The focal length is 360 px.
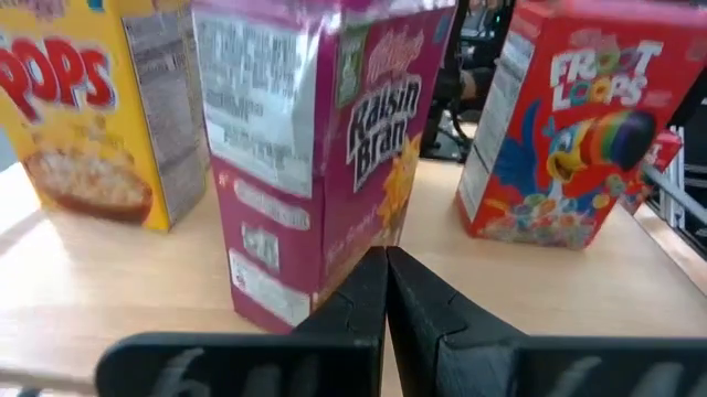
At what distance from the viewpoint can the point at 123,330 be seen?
14.1cm

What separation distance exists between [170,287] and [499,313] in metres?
0.154

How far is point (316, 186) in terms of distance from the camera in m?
0.092

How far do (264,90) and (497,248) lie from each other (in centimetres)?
17.0

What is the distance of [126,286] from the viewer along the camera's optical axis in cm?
15.8

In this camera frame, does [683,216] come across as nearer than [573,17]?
No

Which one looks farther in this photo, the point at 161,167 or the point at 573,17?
the point at 161,167

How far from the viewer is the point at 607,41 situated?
0.148 metres

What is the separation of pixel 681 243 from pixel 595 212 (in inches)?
17.20

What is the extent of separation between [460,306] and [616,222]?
0.774ft

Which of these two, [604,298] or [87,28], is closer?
[87,28]

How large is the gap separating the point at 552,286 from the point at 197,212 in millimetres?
199

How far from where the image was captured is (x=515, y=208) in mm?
197

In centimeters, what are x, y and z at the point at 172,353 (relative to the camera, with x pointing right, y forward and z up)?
(-1.8, 3.4, -1.5)

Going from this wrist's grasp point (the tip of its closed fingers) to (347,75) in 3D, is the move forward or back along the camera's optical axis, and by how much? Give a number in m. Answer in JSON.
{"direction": "back", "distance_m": 0.030}

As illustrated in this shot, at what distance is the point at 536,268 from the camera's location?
19.8 centimetres

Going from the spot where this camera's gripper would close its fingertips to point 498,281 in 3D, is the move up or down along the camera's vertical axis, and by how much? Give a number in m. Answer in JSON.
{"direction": "down", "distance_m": 0.023}

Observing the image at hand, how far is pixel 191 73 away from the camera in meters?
0.179

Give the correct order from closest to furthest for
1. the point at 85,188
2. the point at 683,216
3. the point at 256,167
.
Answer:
1. the point at 256,167
2. the point at 85,188
3. the point at 683,216

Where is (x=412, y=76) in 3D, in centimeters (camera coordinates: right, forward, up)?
(1.8, 11.1, 3.9)

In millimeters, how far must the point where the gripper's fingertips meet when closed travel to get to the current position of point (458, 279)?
90

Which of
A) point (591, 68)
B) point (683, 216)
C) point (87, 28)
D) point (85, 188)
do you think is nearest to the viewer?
point (87, 28)

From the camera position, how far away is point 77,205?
0.184 m

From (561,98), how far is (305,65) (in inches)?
5.40

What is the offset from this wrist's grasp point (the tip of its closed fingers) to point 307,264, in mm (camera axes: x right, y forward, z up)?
(-25, 0, 0)

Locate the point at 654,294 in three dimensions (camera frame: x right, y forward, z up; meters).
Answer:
(0.162, 0.192, -0.051)

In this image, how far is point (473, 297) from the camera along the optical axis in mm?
178
